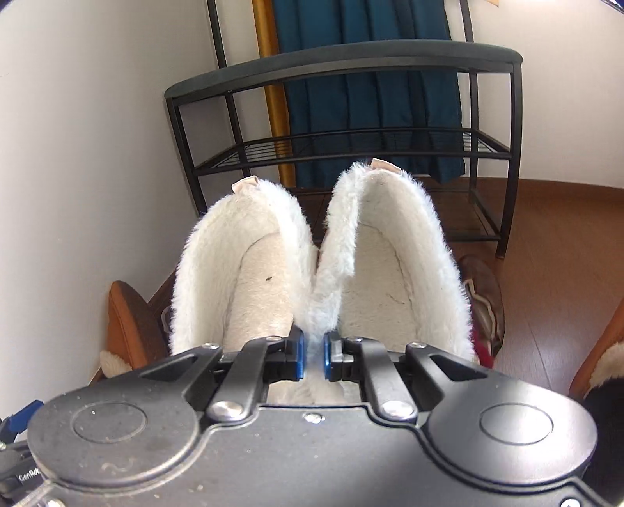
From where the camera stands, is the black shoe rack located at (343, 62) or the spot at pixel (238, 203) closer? spot at pixel (238, 203)
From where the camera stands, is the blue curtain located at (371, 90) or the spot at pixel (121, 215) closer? spot at pixel (121, 215)
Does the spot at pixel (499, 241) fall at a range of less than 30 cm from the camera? Nope.
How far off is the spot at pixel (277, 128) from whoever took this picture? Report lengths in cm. 89.8
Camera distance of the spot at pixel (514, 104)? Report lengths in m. 0.429
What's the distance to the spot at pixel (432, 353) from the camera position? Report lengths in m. 0.080
